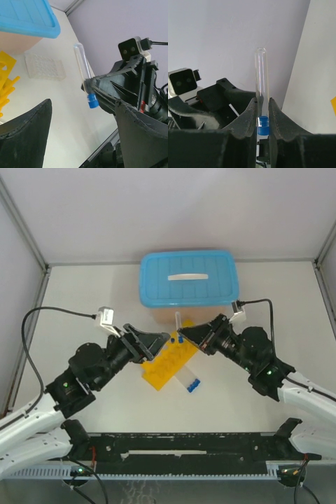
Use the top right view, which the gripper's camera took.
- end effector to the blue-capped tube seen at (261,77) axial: 10 mm
